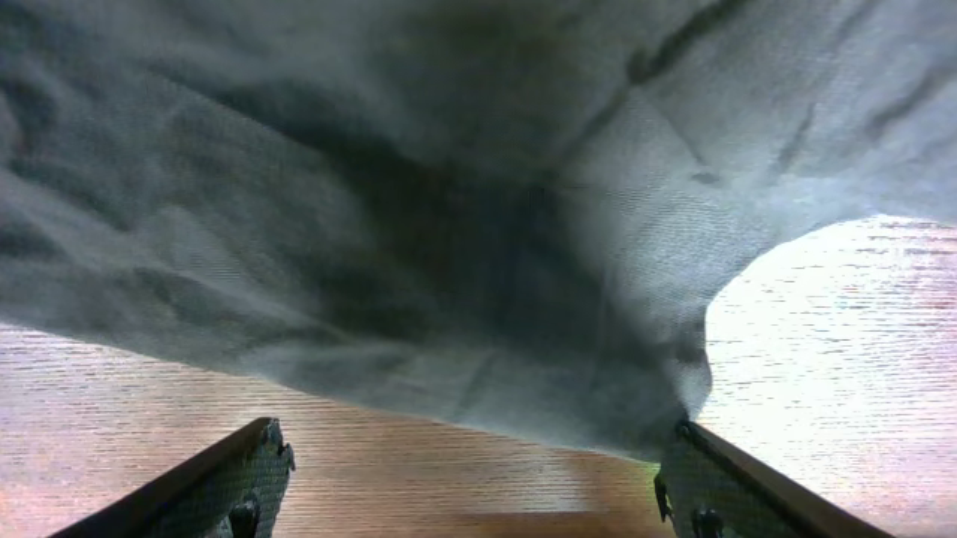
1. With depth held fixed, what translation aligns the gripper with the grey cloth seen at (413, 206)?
1.2 cm to the left; 4.2 cm up
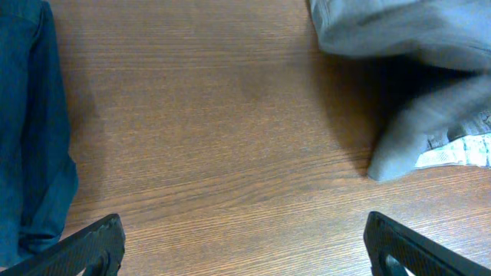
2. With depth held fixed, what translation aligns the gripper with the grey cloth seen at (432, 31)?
19.4 cm to the right; 6.0 cm up
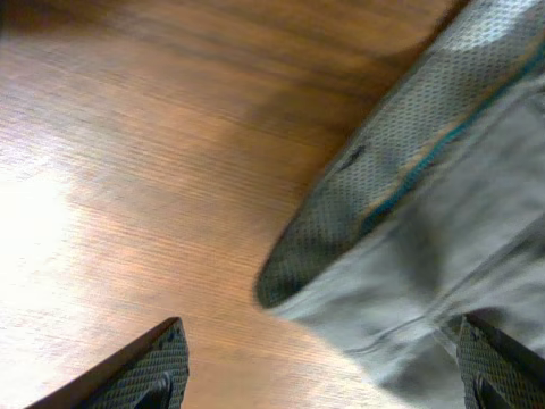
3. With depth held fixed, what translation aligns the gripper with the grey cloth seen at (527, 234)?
7.1 cm to the right; 0.6 cm up
